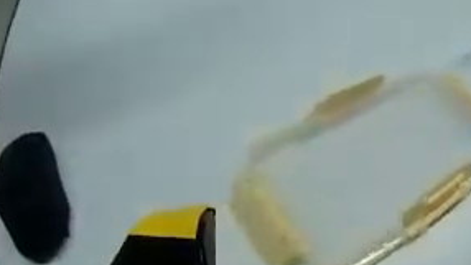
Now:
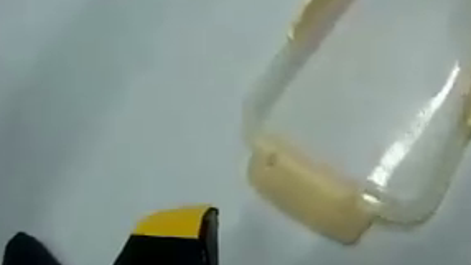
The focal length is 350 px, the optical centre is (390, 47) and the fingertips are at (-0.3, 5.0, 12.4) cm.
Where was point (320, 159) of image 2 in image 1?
[286, 206]
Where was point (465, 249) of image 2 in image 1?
out of view
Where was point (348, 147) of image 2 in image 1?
[311, 208]
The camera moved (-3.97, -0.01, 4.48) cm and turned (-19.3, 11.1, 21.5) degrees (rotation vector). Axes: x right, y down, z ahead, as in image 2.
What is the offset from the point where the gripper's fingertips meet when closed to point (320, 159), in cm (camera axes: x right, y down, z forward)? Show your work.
Match in image 1: (286, 206)
Lens distortion: large, but it mostly cancels out here
Corrected for the turn = (286, 206) rotated by (19.3, -11.1, -21.5) degrees = (267, 123)
Parallax in x = 267 − 320 = -53 px
Pixels from centre = 267 − 390 = -123 px
Depth = (focal length × move right − pixels from centre × move ahead) ÷ parallax = (350 × (-3.97) − (-123) × 4.48) ÷ (-53) = (-1389.5 − (-551.04)) ÷ (-53) = -838.46 ÷ (-53) = 15.8 cm
Right of the camera ≈ -3.3 cm
Down from the camera ≈ 5.3 cm
From the fingertips = (right, down, depth) − fingertips = (-3.3, 5.3, 15.8) − (-0.3, 5.0, 12.4) = (-3.0, 0.3, 3.4) cm
Between the fingers? no
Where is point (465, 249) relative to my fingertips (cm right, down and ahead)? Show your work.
Match in image 1: out of view, so can't triangulate
Estimated depth ≈ 14.1 cm
Right of the camera ≈ 3.5 cm
Down from the camera ≈ 9.4 cm
From the fingertips = (right, down, depth) − fingertips = (3.5, 9.4, 14.1) − (-0.3, 5.0, 12.4) = (3.8, 4.4, 1.7) cm
Between the fingers? no
